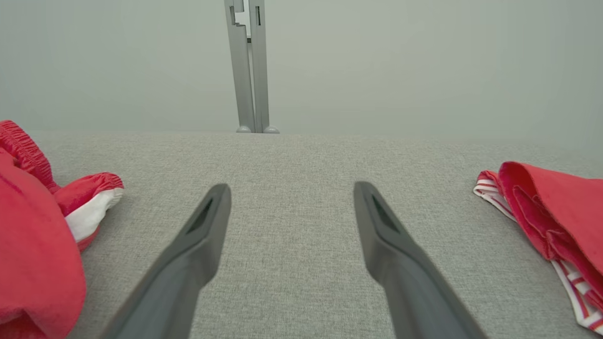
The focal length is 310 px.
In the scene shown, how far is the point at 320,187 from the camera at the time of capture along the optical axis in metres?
0.312

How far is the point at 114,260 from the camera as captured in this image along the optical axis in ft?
0.747

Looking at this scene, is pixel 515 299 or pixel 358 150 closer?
pixel 515 299

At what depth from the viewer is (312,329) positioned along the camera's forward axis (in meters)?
0.193

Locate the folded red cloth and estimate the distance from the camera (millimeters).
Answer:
(592,243), 219 millimeters

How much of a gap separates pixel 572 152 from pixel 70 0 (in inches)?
36.48

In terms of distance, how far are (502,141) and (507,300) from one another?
0.283 metres

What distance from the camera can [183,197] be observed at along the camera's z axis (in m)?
0.292

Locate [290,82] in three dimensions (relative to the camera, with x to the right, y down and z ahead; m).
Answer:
(-0.023, -0.193, 0.678)

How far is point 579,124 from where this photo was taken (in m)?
0.695

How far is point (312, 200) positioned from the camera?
295 millimetres

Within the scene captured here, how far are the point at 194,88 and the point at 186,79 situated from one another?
27 millimetres

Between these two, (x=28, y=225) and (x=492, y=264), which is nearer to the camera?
(x=28, y=225)

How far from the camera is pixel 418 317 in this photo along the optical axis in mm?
66

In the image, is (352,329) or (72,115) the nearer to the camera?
(352,329)

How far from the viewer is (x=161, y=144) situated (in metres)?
0.392

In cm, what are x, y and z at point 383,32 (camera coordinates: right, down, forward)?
(16.2, -27.1, 61.5)

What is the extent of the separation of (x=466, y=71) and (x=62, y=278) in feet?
2.387
